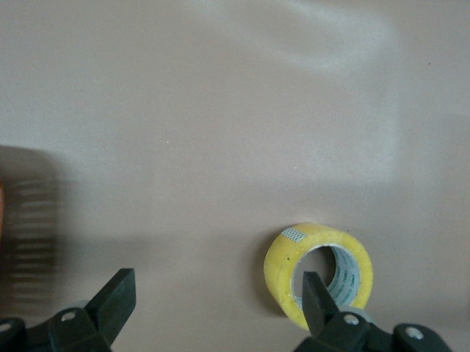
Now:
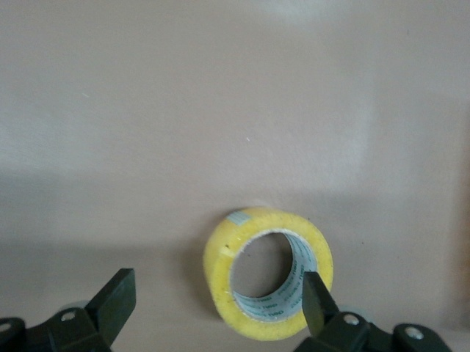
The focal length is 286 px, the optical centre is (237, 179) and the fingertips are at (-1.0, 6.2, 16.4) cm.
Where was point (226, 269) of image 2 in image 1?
[288, 276]
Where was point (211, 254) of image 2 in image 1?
[274, 265]
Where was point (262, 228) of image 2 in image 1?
[315, 243]
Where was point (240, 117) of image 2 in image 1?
[288, 150]
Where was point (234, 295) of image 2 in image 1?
[295, 297]
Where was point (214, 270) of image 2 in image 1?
[279, 278]
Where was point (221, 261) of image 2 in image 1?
[284, 271]
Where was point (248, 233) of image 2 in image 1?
[304, 248]
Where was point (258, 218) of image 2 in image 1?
[311, 235]
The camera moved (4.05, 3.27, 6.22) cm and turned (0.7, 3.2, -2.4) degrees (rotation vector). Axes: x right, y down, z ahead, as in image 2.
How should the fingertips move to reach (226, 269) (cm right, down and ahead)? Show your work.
Match in image 1: (288, 276)
Lens distortion: small
Without the rotation = (288, 276) rotated by (-0.7, -3.2, 2.4) degrees = (268, 281)
Shift in x = 268 - 226 = 42 px
Pixels from centre = 268 - 237 = 31 px
Depth = (focal length * move right - pixels from centre * move ahead) / shift = (286 * 4.05 - 31 * 6.22) / 42 = (1158.3 - 192.82) / 42 = 965.48 / 42 = 23.0 cm
Right of the camera = (x - centre x) * depth / focal length = (226 - 237) * 23.0 / 286 = -0.9 cm
Down from the camera = (y - centre y) * depth / focal length = (269 - 179) * 23.0 / 286 = 7.2 cm
From the fingertips = (right, down, depth) - fingertips = (-0.9, 7.2, 23.0) - (-1.0, 6.2, 16.4) = (0.1, 1.0, 6.6) cm
Between the fingers? no
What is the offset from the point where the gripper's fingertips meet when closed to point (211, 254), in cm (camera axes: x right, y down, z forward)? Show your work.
Match in image 1: (274, 265)
Lens distortion: small
Without the rotation = (274, 265) rotated by (-0.7, -3.2, 2.4) degrees = (254, 269)
Shift in x = 254 - 211 = 43 px
Pixels from centre = 254 - 237 = 17 px
Depth = (focal length * move right - pixels from centre * move ahead) / shift = (286 * 4.05 - 17 * 6.22) / 43 = (1158.3 - 105.74) / 43 = 1052.56 / 43 = 24.5 cm
Right of the camera = (x - centre x) * depth / focal length = (211 - 237) * 24.5 / 286 = -2.2 cm
Down from the camera = (y - centre y) * depth / focal length = (254 - 179) * 24.5 / 286 = 6.4 cm
From the fingertips = (right, down, depth) - fingertips = (-2.2, 6.4, 24.5) - (-1.0, 6.2, 16.4) = (-1.2, 0.2, 8.1) cm
Between the fingers? no
